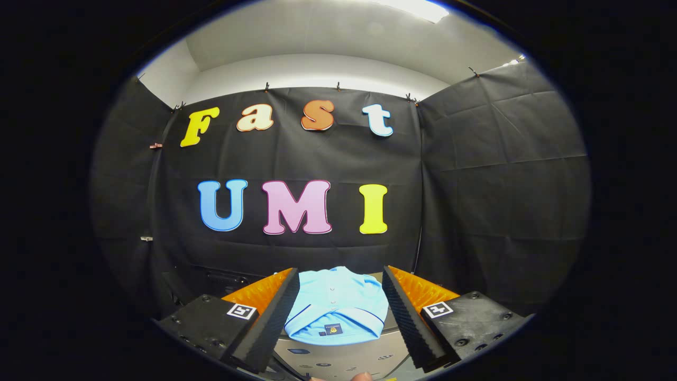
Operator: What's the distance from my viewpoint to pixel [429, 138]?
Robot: Looks like 101.2 cm.
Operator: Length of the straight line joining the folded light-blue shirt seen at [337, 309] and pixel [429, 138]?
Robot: It's about 118.4 cm.
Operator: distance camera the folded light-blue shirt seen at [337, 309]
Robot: I'd say 30.0 cm.
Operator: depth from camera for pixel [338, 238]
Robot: It's 89.9 cm away.
